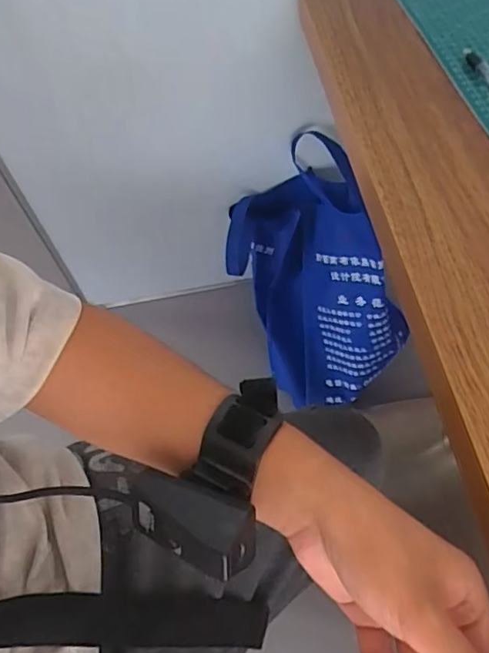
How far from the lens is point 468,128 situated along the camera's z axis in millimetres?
454

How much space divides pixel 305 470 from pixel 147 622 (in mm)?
216

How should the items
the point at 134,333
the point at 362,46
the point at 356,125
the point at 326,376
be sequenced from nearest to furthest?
the point at 134,333
the point at 356,125
the point at 362,46
the point at 326,376

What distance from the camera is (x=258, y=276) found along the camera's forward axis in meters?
1.03

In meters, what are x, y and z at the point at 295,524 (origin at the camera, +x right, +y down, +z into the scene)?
(0.027, 0.105, 0.292)

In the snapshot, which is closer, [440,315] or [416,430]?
[440,315]

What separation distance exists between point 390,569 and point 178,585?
0.24 m

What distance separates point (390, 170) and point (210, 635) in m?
0.41

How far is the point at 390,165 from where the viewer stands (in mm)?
437

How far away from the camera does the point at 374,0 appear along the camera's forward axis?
555mm

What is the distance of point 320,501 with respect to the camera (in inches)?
10.90

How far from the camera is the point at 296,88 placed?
2.476 feet

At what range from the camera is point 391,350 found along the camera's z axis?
0.99 m

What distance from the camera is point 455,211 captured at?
1.343 ft

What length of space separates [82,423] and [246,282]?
3.145 feet

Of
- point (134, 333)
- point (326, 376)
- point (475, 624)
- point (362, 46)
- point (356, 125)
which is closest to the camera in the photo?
point (475, 624)

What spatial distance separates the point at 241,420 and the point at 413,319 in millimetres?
828

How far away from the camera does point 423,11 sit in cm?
53.8

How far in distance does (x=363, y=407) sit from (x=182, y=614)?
2.436 ft

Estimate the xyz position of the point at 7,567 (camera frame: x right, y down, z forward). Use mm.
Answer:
(-169, 171, 402)

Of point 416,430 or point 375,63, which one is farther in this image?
point 416,430

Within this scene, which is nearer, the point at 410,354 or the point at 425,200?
the point at 425,200

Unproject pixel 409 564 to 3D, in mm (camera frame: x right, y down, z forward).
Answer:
(80, 114, 264)
